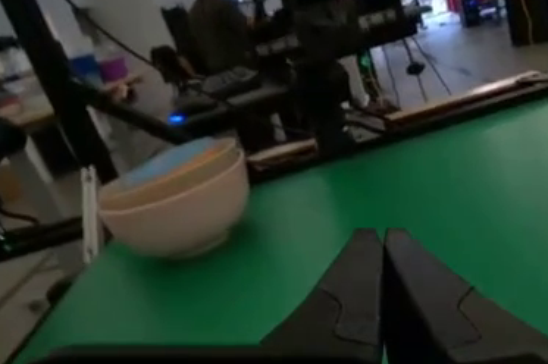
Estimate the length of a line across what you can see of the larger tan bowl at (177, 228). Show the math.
Real size ≈ 14.7 cm
Edges: (124, 243), (249, 192)
Apparent size = √((249 - 124)² + (243 - 192)²) = 135 px
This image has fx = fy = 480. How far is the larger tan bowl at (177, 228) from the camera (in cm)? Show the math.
Depth = focal length × real size / apparent size = 480 × 14.7 / 135 = 52.3 cm
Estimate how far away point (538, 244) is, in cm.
39.1
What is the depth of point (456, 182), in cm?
54.1
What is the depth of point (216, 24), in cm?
297.8
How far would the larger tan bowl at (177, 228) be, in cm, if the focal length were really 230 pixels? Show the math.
Depth = focal length × real size / apparent size = 230 × 14.7 / 135 = 25.0 cm
